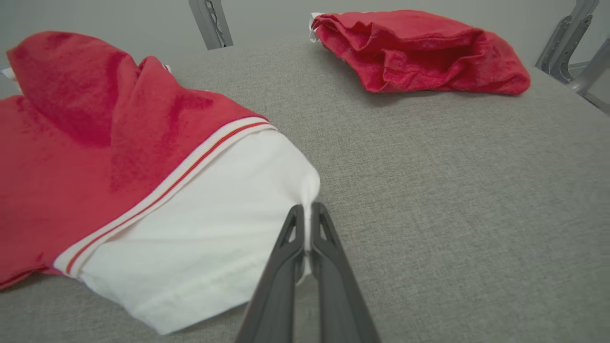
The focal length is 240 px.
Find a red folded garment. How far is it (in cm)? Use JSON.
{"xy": [419, 52], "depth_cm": 18.2}
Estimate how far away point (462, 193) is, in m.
0.14
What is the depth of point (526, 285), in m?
0.11
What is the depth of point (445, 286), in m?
0.11
